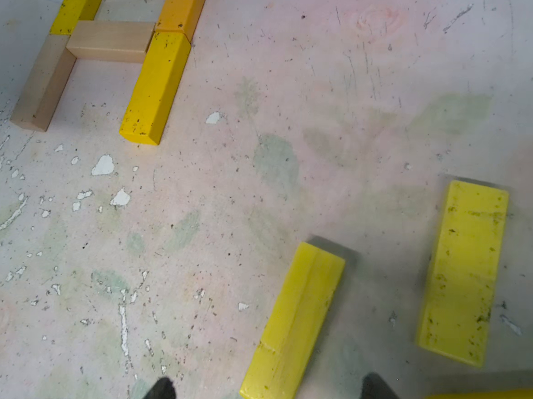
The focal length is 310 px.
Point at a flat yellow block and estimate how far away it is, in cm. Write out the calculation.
Position in the image: (462, 271)
Edge pixels: (449, 358), (478, 184)
Span in pixels = √((478 - 449)² + (358 - 184)²) = 176 px
Actual span ≈ 9.0 cm
Distance from the camera = focal length × actual span / span in pixels = 310 × 9.0 / 176 = 15.9 cm
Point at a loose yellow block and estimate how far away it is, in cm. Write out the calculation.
Position in the image: (291, 332)
Edge pixels: (267, 321), (316, 341)
Span in pixels = √((316 - 267)² + (341 - 321)²) = 53 px
Actual span ≈ 2.9 cm
Distance from the camera = focal length × actual span / span in pixels = 310 × 2.9 / 53 = 17.0 cm
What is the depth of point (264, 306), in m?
0.198
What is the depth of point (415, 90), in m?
0.213
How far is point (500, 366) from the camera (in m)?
0.161
